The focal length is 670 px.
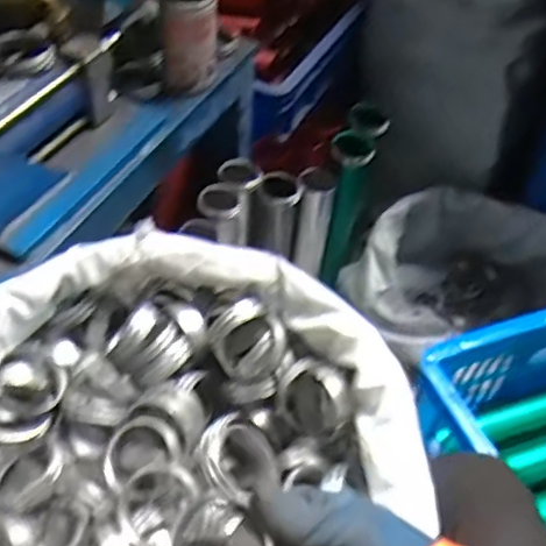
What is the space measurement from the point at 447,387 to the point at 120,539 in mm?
366

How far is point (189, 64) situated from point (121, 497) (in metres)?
0.491

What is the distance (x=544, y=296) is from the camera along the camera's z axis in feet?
4.046

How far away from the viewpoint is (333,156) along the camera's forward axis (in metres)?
0.987

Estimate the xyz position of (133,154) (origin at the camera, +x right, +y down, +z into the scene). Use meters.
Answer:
(-0.151, -0.129, 0.726)

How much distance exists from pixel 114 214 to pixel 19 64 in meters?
0.168

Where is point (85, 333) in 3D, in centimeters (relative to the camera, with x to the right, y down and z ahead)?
(-16.5, 5.3, 58.8)

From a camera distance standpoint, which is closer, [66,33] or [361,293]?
[66,33]

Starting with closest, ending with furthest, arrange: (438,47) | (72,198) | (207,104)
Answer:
(72,198), (207,104), (438,47)

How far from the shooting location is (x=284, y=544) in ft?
1.123

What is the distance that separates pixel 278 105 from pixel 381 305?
37.0 centimetres

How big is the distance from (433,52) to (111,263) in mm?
822

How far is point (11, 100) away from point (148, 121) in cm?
17.3

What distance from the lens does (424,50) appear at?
1.170 m

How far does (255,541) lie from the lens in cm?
34.7

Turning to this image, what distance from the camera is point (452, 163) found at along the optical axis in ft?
4.222

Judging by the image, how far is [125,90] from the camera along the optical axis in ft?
2.544

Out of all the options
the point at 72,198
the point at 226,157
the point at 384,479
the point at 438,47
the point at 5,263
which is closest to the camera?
the point at 384,479

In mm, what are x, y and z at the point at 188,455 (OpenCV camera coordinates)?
(-66, 142, 516)

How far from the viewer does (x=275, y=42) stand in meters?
1.101

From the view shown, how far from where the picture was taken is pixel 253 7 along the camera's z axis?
106.4 centimetres

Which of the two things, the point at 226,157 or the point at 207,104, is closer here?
the point at 207,104

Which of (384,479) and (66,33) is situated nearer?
(384,479)
